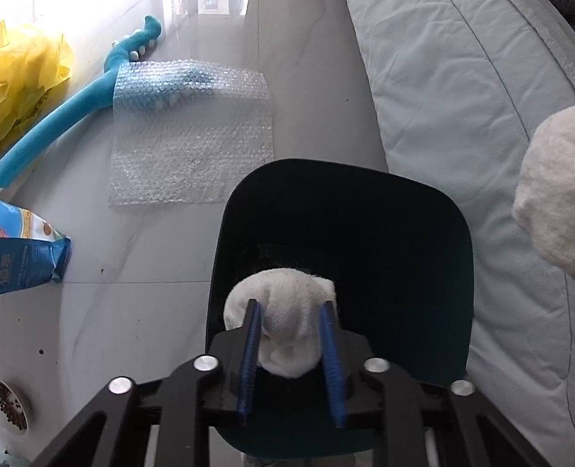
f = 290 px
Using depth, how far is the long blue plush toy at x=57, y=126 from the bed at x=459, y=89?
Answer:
I get 60.5 centimeters.
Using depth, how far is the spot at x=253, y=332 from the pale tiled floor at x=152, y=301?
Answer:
I get 38.4 centimeters.
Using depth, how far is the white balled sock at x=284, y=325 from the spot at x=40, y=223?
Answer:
I get 46.5 centimeters.
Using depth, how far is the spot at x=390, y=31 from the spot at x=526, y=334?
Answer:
I get 36.7 centimeters.
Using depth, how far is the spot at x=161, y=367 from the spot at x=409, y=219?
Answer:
I get 41.6 centimeters.
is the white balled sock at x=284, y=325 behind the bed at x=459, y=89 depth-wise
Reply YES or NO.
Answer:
NO
